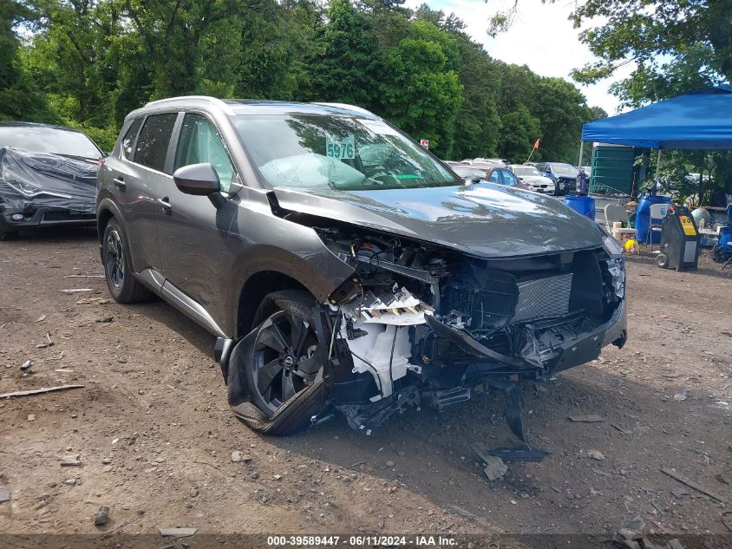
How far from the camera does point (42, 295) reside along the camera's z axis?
6.35 metres

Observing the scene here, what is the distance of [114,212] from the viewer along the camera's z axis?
18.4ft

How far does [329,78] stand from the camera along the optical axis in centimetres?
3585

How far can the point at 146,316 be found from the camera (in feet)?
18.7

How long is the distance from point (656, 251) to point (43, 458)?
1077 centimetres

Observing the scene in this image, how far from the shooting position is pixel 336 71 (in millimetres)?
35814

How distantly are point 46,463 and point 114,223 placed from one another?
2963mm

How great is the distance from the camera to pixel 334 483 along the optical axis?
3.16m

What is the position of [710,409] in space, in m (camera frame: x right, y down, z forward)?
(2.31, 0.91, 4.24)

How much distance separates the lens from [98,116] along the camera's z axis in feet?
70.5

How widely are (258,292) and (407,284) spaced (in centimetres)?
104

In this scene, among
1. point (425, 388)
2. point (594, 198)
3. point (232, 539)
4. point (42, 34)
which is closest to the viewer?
point (232, 539)

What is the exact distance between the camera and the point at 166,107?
515 centimetres

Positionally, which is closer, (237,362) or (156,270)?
(237,362)

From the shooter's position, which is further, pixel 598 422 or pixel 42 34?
pixel 42 34

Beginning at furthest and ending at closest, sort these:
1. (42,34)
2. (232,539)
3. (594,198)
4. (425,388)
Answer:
(42,34)
(594,198)
(425,388)
(232,539)

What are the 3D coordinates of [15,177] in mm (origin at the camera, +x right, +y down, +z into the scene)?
(-4868, -1348, 8793)

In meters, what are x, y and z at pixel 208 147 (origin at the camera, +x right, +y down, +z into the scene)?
(-1.08, -0.88, 4.36)

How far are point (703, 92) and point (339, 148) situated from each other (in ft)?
34.9

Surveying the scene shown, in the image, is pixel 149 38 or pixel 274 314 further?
pixel 149 38

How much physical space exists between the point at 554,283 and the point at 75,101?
22409 mm

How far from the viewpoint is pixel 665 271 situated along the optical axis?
9544mm

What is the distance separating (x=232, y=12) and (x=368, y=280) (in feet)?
43.8
